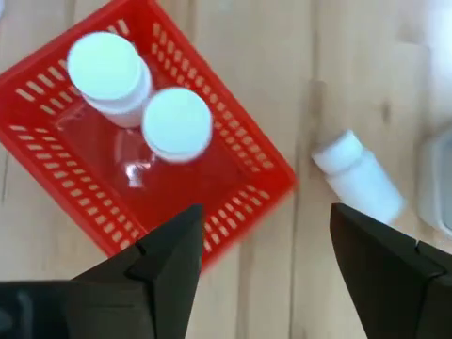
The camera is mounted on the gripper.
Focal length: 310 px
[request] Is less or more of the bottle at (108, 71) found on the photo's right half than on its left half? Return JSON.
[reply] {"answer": "less"}
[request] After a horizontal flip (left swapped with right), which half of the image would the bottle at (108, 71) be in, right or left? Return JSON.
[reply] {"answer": "right"}
